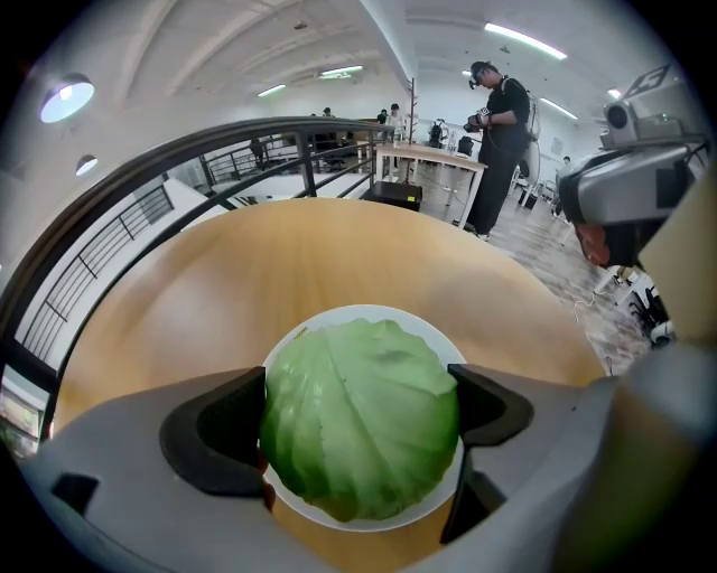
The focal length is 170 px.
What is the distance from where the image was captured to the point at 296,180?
335.3 centimetres

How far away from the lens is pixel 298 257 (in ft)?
0.615

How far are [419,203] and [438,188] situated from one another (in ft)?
8.086

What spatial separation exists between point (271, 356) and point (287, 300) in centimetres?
5.4

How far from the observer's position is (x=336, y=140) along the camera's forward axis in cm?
299.1

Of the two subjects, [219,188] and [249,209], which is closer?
[249,209]

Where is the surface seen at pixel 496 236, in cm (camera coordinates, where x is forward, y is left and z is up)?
(167.9, -169.3, 59.1)

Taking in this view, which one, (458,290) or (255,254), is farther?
(255,254)

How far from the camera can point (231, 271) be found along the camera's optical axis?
17.7 centimetres

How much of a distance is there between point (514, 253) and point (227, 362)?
7.709ft

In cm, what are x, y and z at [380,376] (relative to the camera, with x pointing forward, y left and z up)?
(7.9, -1.1, -4.7)

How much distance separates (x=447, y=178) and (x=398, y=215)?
4084 mm

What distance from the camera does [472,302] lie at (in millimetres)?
141

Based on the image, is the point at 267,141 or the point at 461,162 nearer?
the point at 461,162

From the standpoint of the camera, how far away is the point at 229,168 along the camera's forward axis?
13.308 feet

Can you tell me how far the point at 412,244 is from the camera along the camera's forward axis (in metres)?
0.202

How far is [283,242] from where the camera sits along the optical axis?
0.211m

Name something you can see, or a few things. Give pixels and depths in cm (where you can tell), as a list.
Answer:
- cabbage (361, 415)
- white dish (359, 312): 12.7 cm
